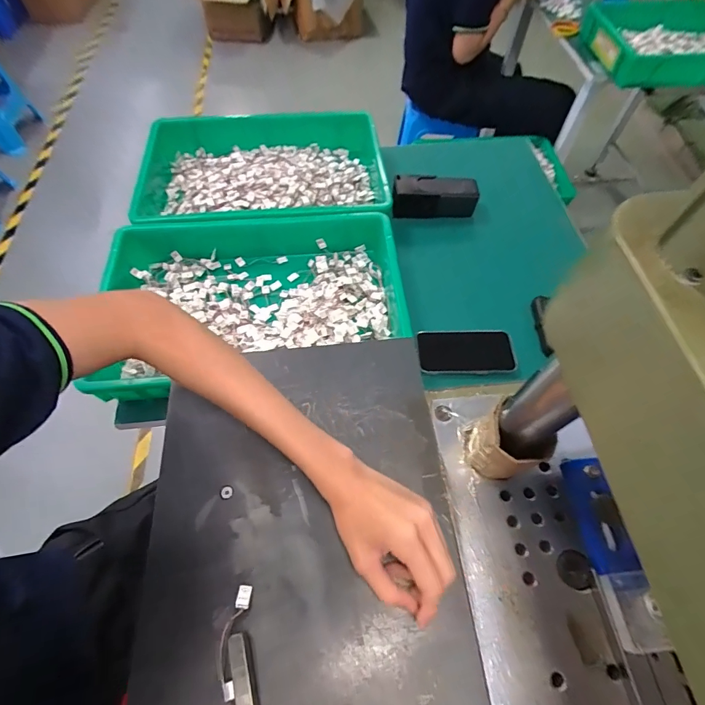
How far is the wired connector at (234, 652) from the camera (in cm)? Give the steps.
Edges: (240, 584), (243, 704)
True size ≈ 10.6 cm
Size in the image = √((243 - 240)² + (704 - 584)²) = 120 px
Focal length ≈ 390 px
Distance = focal length × true size / size in the image = 390 × 10.6 / 120 = 34.5 cm
